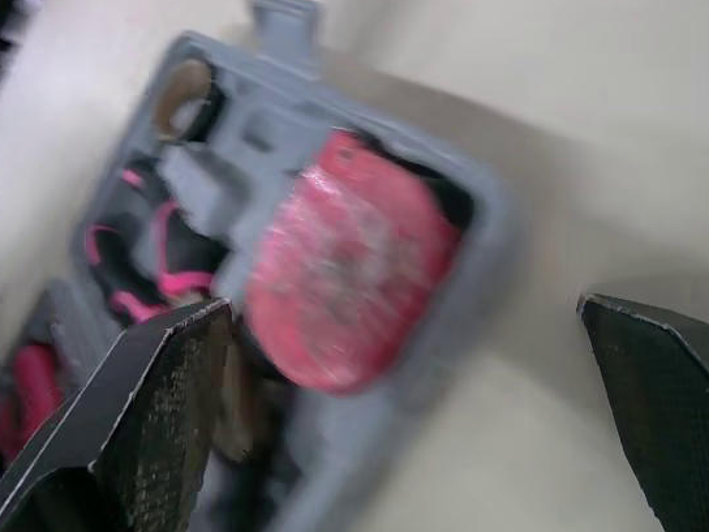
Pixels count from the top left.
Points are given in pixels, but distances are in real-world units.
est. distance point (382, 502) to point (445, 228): 5.9cm.
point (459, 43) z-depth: 12.6cm.
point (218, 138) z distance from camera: 18.8cm.
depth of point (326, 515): 10.4cm.
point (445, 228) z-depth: 9.9cm.
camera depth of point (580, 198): 9.5cm.
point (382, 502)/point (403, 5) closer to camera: Point (382, 502).
